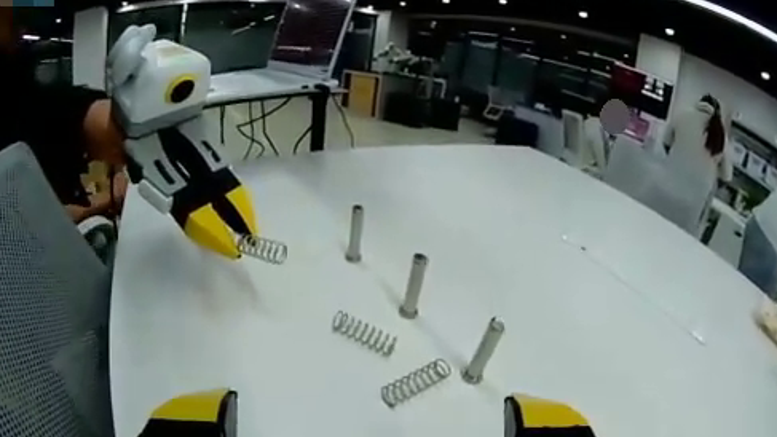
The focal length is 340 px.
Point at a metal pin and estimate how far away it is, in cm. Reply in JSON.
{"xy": [473, 372], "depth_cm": 22.7}
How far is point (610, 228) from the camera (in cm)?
53.5
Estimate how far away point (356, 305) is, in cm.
29.3
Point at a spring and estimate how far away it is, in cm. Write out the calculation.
Location: (356, 329)
Opposite edges: (334, 319), (393, 348)
Span in pixels = √((393 − 334)² + (348 − 319)²) = 66 px
Real span ≈ 5.3 cm
Distance from the camera = focal length × real span ÷ span in pixels = 340 × 5.3 ÷ 66 = 27.3 cm
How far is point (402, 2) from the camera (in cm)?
469.2
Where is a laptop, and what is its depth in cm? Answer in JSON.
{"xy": [321, 2], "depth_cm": 53.9}
